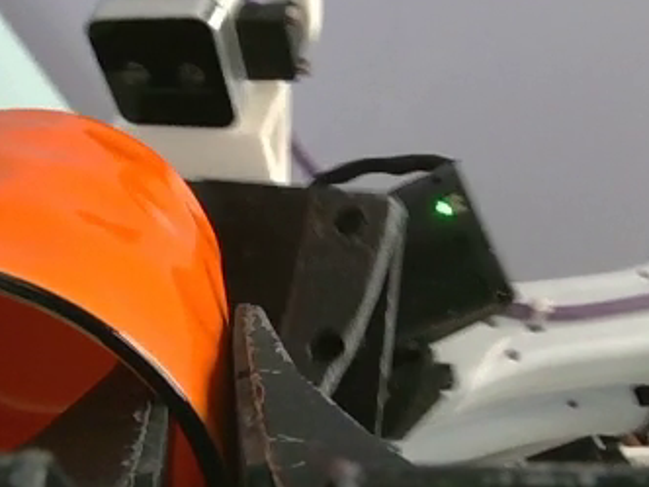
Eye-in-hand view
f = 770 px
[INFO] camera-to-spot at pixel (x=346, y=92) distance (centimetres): 72.3
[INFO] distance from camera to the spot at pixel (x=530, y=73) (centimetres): 70.3
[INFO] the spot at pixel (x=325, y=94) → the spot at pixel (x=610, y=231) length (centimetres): 29.7
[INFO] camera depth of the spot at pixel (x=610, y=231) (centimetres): 75.8
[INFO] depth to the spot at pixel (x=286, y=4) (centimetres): 22.6
